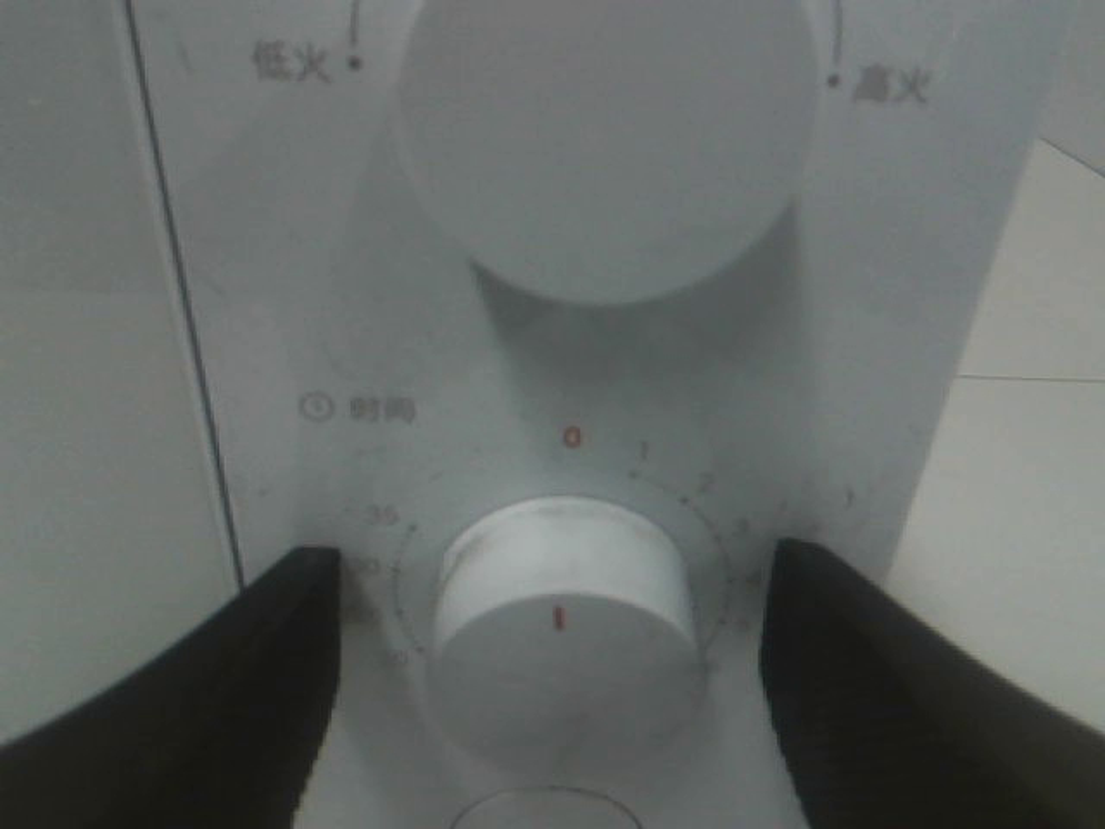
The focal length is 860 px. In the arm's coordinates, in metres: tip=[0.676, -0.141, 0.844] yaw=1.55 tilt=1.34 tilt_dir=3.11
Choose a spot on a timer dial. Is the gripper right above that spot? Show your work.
Timer dial: at (563, 629)
Where the gripper would land: (554, 605)
Error right in the image ≈ 0.000 m
Error up in the image ≈ -0.012 m
Image right, in the arm's axes = (cos(yaw), sin(yaw)) = (cos(1.55), sin(1.55)) = (0.021, 1.000)
Image up, in the arm's axes = (-sin(yaw), cos(yaw)) = (-1.000, 0.021)
Move = error right · image right + error up · image up = 0.000 · (0.021, 1.000) + (-0.012) · (-1.000, 0.021) = (0.012, 0.000) m
Goal = tip + move = (0.676, -0.141) + (0.012, 0.000) = (0.688, -0.141) m
Length of the move = √(0.012² + 0.000²) = 0.012 m
Lined up (within 0.02 m)? 0.012 < 0.02, so yes
